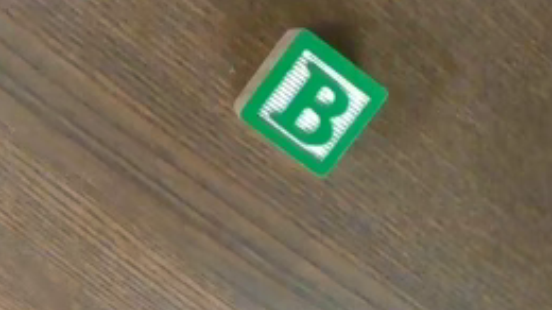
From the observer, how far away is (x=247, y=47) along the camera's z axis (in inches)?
8.53

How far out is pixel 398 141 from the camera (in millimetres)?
226

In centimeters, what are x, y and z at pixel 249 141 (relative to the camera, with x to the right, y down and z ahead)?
(-0.9, -0.4, 22.1)

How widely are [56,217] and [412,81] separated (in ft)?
0.40

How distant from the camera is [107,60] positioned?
0.21 m

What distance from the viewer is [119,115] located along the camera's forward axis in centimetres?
21.6

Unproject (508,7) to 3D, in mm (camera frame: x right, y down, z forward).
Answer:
(72, -46, 222)

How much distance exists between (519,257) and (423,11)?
88 millimetres

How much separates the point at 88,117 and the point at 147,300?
64mm

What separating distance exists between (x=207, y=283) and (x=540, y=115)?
121mm

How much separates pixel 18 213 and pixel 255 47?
93 mm

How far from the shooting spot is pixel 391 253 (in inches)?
9.12

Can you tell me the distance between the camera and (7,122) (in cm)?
21.3

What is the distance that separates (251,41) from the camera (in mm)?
216

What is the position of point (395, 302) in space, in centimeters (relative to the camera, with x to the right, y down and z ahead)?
(4.0, 5.0, 23.5)

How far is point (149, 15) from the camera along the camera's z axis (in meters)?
0.21

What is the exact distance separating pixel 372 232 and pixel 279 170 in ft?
0.12

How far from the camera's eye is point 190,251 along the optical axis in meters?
0.23
